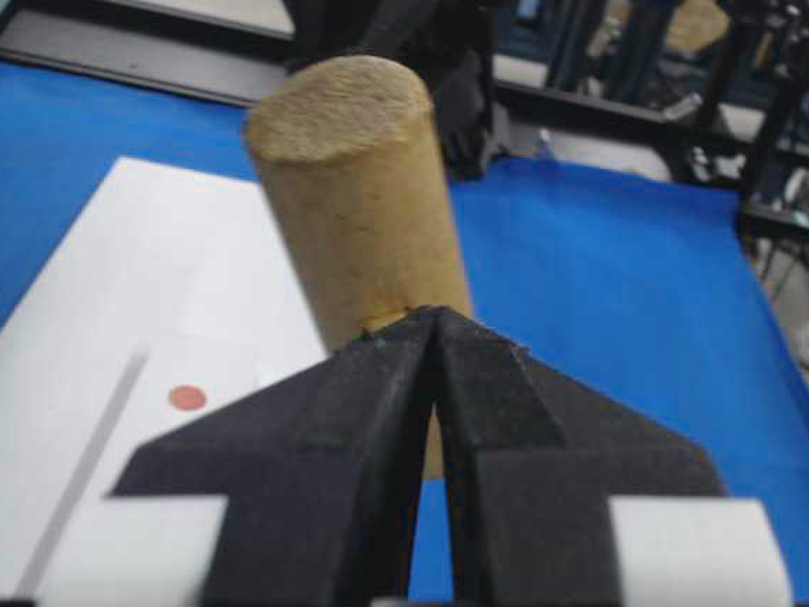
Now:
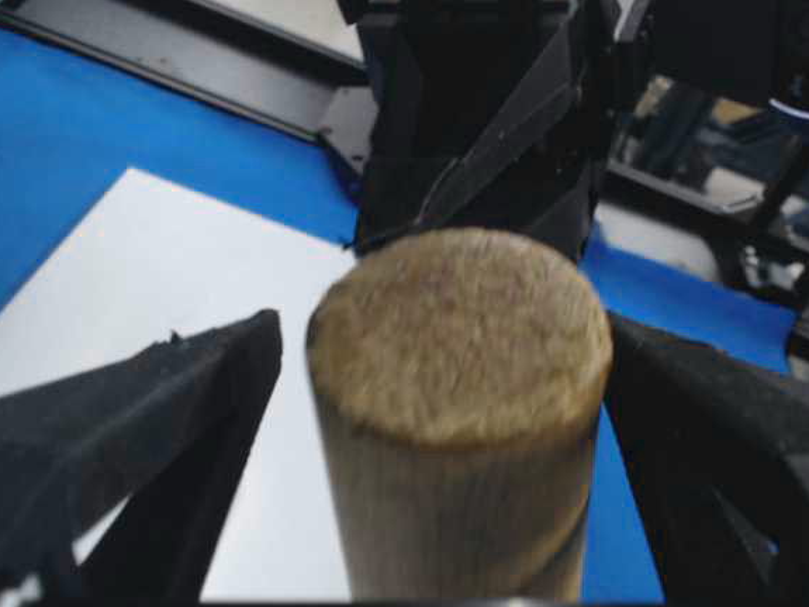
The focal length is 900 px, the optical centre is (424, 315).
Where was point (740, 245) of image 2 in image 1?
[686, 147]
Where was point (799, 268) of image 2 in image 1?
[742, 158]
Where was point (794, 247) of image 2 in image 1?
[735, 140]
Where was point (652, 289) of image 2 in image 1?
[604, 193]
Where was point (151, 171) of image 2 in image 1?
[139, 157]
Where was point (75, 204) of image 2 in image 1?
[79, 194]
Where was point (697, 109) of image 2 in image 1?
[649, 40]
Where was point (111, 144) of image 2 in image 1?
[101, 141]
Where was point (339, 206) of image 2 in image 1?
hidden
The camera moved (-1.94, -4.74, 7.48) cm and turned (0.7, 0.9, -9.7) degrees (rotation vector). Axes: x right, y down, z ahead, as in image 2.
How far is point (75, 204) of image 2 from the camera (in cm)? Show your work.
Same point in image 1: (79, 194)
Lens distortion: small
With the camera's turn undone = (79, 194) rotated by (-0.7, -0.9, 9.7) degrees = (88, 147)
Disparity in y = 147 - 204 = -57 px
Pixels from centre = 147 - 315 = -168 px
Depth = (focal length · move down - pixels from centre · move ahead) / disparity = (900 · (-4.74) - (-168) · 7.48) / (-57) = (-4266 - (-1256.64)) / (-57) = -3009.36 / (-57) = 52.8 cm
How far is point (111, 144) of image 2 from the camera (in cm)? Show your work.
Same point in image 1: (101, 141)
Lens distortion: small
With the camera's turn undone = (101, 141) rotated by (-0.7, -0.9, 9.7) degrees = (119, 98)
Disparity in y = 98 - 144 = -46 px
Pixels from centre = 98 - 315 = -217 px
Depth = (focal length · move down - pixels from centre · move ahead) / disparity = (900 · (-4.74) - (-217) · 7.48) / (-46) = (-4266 - (-1623.16)) / (-46) = -2642.84 / (-46) = 57.5 cm
